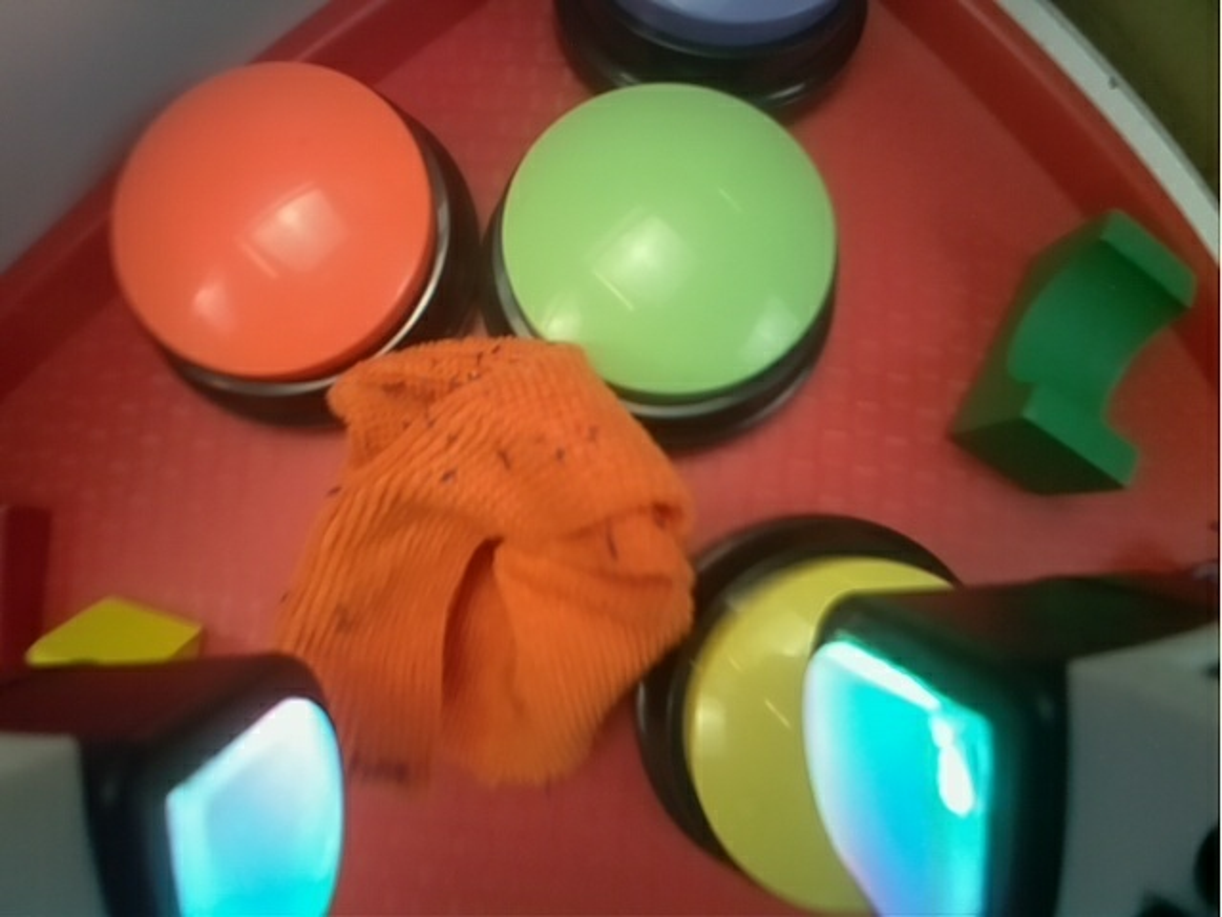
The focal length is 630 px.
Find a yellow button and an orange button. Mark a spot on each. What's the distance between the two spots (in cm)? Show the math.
Yellow button: pixel (776, 734), depth ≈ 12.2 cm
Orange button: pixel (273, 199), depth ≈ 12.8 cm
Difference across the image ≈ 14.9 cm
Depth difference = 12.8 - 12.2 = 0.6 cm
Total distance = sqrt(difference across the image^2 + depth difference^2) = sqrt(14.9^2 + 0.6^2) = 14.9 cm
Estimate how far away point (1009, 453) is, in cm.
14.8
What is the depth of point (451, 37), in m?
0.175
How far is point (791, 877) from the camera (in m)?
0.118
